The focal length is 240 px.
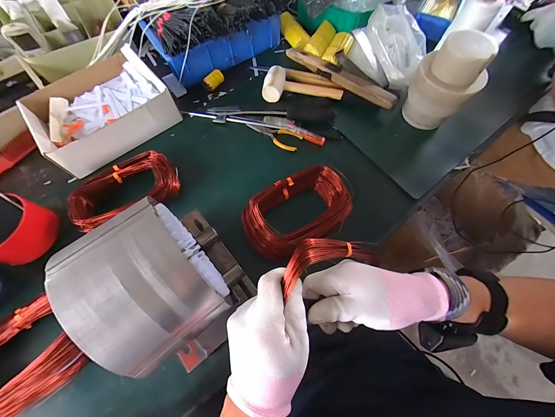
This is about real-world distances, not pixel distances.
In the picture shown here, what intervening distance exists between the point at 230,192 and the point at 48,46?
566mm

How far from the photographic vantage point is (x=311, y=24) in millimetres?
606

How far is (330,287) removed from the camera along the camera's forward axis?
0.262 metres

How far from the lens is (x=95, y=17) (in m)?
0.587

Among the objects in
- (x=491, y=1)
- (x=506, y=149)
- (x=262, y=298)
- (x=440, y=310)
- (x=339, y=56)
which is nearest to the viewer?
(x=262, y=298)

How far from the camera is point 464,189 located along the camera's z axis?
902 mm

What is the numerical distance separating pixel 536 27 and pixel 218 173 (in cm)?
89.0

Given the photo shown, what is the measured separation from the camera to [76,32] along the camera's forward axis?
546 millimetres

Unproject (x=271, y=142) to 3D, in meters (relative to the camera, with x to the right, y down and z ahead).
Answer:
(-0.012, -0.136, 0.504)

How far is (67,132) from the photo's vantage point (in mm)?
485

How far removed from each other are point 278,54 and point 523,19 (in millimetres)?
668

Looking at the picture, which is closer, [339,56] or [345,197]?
[345,197]

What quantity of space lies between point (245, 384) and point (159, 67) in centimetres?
70.2

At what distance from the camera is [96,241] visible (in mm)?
218

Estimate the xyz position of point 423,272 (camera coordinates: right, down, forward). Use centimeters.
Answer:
(16.5, 7.2, 27.4)

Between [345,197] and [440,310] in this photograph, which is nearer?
[440,310]

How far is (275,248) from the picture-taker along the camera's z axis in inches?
15.32

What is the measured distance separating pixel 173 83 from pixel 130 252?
0.525m

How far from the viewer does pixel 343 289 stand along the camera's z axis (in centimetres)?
26.0

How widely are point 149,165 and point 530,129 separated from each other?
3.478 feet

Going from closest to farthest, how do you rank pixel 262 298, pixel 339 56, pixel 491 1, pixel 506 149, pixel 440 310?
1. pixel 262 298
2. pixel 440 310
3. pixel 491 1
4. pixel 339 56
5. pixel 506 149

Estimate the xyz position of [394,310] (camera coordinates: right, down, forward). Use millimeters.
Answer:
(116, 101, 240)
